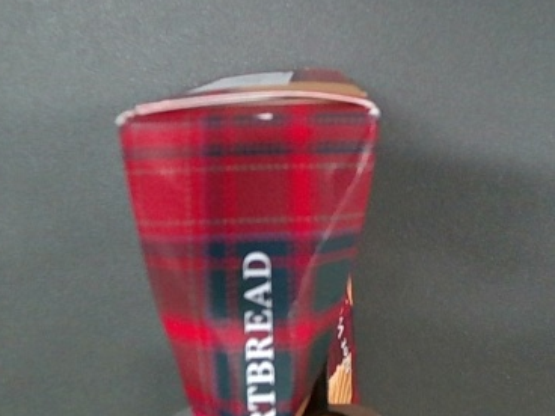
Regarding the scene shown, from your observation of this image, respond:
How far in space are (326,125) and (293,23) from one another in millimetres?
112

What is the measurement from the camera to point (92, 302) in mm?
209

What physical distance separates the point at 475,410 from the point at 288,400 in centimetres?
14.4

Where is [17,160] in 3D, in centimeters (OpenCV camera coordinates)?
(-8.6, -1.6, 20.0)

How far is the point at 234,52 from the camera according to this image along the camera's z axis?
0.191m

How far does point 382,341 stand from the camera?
0.208m

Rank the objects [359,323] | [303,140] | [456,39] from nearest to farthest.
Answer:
[303,140], [456,39], [359,323]

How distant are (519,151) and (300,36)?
8.3 centimetres

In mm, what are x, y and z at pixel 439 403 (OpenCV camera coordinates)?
(60, 71, 212)

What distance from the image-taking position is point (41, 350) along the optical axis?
8.39 inches

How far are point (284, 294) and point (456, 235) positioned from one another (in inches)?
4.93

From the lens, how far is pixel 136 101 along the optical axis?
0.195m

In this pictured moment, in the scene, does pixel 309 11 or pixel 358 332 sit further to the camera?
pixel 358 332

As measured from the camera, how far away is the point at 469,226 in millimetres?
199

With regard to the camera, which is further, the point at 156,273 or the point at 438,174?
the point at 438,174

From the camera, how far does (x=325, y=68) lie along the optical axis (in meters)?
0.190

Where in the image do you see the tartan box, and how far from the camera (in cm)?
[249,270], 8.9 cm

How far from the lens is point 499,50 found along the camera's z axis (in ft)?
0.613
